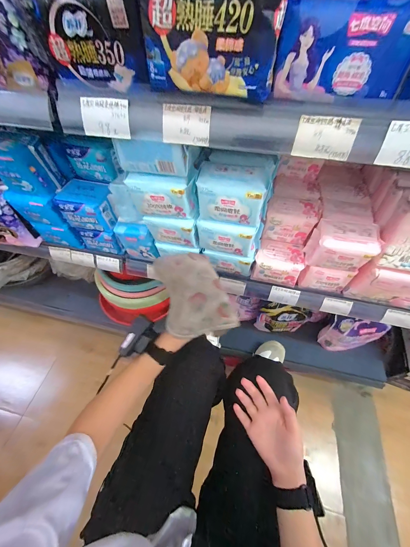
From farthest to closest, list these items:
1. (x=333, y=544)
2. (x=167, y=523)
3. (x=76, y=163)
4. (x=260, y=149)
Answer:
(x=333, y=544) > (x=76, y=163) > (x=167, y=523) > (x=260, y=149)

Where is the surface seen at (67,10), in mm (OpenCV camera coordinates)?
(-148, -282, 234)

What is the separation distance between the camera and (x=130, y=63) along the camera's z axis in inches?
10.32

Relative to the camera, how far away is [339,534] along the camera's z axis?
2.256ft

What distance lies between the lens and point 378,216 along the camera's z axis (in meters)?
0.441

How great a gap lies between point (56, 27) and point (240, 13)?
8.43 inches

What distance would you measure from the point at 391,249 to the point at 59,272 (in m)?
1.065

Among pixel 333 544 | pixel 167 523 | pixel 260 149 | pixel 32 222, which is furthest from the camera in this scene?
pixel 333 544

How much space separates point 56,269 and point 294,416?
0.949 metres

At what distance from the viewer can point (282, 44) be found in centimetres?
24.7

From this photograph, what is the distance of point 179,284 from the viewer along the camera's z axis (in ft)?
1.286

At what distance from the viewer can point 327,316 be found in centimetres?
87.7

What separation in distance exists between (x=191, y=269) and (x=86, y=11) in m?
0.322

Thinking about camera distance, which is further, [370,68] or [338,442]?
[338,442]

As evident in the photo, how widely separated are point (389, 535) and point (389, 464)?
371mm

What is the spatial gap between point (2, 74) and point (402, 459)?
1639 mm

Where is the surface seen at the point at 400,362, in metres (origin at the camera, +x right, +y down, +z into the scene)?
(0.747, 0.340, 0.831)

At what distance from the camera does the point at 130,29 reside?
0.236 meters

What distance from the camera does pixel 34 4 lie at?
24.2 cm

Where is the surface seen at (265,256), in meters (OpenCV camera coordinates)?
(0.136, -0.039, 0.493)

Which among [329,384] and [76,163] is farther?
[329,384]

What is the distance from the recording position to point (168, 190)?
382 millimetres

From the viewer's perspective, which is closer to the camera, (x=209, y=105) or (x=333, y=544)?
(x=209, y=105)
